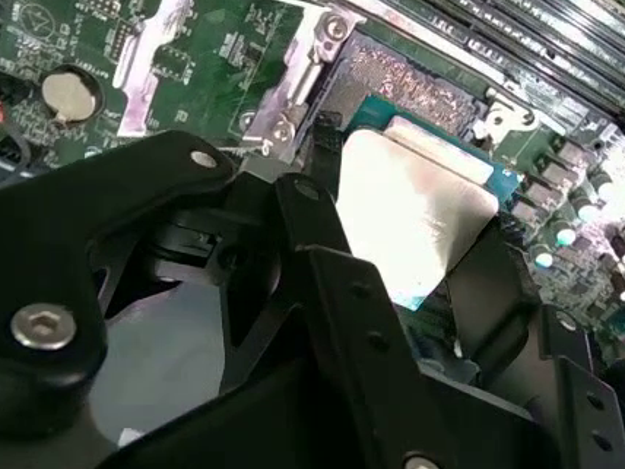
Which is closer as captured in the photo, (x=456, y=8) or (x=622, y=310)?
(x=456, y=8)

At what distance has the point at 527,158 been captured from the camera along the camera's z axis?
0.23 m

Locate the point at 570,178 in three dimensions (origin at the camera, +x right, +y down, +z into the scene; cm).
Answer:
(10.7, -2.3, 23.2)

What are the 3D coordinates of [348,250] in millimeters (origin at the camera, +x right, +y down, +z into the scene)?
(6, 3, 98)

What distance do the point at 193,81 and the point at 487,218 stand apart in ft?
0.44

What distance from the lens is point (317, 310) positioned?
3.16 inches

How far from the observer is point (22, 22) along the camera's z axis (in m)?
0.22

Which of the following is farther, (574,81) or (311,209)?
(574,81)

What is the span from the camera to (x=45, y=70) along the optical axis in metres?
0.23

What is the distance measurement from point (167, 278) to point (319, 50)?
13.3 centimetres

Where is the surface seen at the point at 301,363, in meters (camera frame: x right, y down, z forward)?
(-0.001, 0.017, 0.079)

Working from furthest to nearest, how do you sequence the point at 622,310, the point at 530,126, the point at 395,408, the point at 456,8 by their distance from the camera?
the point at 622,310
the point at 530,126
the point at 456,8
the point at 395,408

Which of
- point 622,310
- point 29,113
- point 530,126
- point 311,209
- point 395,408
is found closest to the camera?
point 395,408

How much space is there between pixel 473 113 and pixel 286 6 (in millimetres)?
80

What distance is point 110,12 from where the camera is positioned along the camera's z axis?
0.22 m

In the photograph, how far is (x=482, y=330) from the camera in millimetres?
131

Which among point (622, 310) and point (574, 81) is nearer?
point (574, 81)

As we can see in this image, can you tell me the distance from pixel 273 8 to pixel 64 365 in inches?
6.92

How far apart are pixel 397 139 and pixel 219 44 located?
0.11 m

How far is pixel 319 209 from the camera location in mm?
105

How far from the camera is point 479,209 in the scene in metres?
0.14

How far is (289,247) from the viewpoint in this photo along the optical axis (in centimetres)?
9.4

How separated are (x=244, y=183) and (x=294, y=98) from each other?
11.5 cm
